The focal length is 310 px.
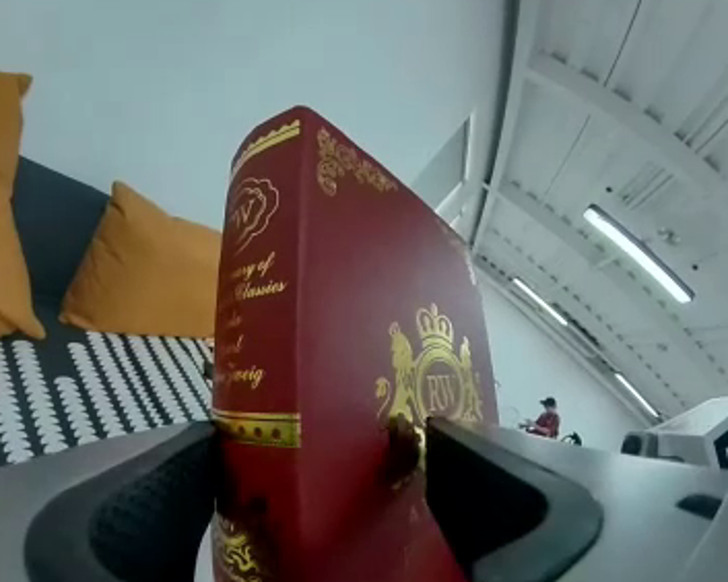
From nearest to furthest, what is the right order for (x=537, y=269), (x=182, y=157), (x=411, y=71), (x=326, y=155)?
(x=326, y=155)
(x=182, y=157)
(x=411, y=71)
(x=537, y=269)

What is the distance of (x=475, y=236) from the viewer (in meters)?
4.934

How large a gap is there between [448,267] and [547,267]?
5003 millimetres

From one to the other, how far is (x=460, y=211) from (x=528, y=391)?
316.9 centimetres

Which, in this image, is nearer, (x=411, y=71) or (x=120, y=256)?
(x=120, y=256)

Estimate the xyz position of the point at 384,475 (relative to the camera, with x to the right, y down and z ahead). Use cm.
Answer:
(0.7, 5.3, 8.4)

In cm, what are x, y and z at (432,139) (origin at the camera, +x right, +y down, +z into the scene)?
(44.9, -95.5, 186.0)

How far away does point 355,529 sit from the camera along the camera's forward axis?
0.240ft

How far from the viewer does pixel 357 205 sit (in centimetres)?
9.9

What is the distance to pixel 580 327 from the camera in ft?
14.941

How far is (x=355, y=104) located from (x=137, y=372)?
1.222 metres

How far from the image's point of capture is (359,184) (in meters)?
0.101

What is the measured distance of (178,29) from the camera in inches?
20.20

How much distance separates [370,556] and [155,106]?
91.5 centimetres

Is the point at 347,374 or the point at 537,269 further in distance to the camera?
the point at 537,269

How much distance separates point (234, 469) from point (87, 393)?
0.692 meters

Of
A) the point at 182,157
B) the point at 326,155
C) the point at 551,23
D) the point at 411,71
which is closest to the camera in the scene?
the point at 326,155

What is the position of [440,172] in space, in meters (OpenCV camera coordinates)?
(0.703, -1.058, 2.700)

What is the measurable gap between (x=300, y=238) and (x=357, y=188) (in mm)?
32

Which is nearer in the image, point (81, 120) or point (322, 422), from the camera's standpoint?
point (322, 422)

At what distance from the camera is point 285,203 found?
3.30 inches

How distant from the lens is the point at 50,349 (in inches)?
18.49

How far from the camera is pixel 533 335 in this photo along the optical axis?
500.9cm
